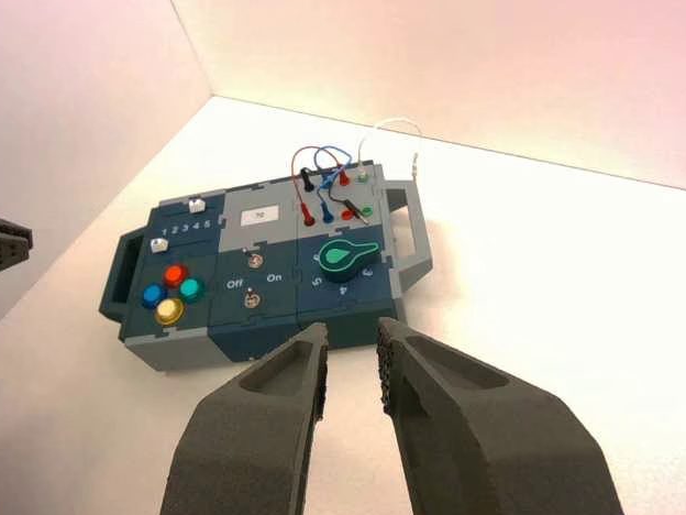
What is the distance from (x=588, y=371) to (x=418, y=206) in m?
0.245

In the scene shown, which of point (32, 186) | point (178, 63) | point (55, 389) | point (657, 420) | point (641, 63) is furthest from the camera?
point (178, 63)

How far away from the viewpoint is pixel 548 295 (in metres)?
0.538

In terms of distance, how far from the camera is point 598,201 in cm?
59.9

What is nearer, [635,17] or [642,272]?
[635,17]

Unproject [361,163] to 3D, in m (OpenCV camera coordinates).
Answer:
(0.023, -0.120, 0.598)

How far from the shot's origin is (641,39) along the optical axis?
0.476 meters

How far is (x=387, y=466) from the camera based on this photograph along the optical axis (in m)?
0.465

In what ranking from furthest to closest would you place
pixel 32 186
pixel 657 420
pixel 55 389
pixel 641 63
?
pixel 32 186 → pixel 55 389 → pixel 641 63 → pixel 657 420

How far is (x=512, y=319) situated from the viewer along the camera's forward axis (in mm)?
530

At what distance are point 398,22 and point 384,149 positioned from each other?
0.630 feet

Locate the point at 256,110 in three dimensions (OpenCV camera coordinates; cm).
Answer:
(-16.1, -27.4, 86.5)

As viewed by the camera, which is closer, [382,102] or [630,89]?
[630,89]

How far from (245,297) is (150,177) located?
427mm

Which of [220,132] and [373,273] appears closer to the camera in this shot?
[373,273]

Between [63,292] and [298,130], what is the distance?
0.460 m

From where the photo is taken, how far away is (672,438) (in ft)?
1.424

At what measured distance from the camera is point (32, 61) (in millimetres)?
620

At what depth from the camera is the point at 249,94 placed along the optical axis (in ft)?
2.831

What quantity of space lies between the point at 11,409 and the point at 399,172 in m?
0.625

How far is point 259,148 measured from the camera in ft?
2.623

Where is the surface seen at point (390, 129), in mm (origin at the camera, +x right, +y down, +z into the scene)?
(76, -205, 752)

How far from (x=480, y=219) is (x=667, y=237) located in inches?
8.16
